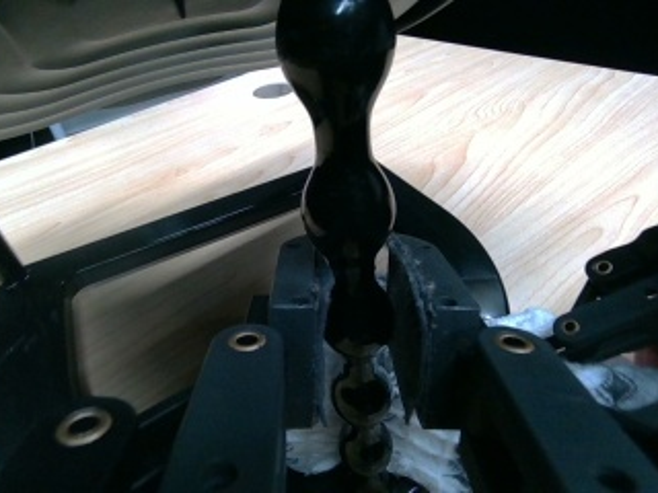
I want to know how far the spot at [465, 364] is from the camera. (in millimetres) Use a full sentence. The spot at [465, 364] is at a depth of 77 mm.
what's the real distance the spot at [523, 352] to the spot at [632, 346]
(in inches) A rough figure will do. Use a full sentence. The spot at [523, 352] and the spot at [632, 346] sit about 3 in from each other.
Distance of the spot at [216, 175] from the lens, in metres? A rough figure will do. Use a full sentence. From the lens, the spot at [216, 175] is about 0.37 m away.
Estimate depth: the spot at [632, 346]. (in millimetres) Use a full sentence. The z-distance from the camera to the spot at [632, 346] is 134 mm.
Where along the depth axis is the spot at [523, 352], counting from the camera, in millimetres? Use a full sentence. The spot at [523, 352] appears at a camera distance of 71 mm.
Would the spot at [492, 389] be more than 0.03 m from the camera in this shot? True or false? True
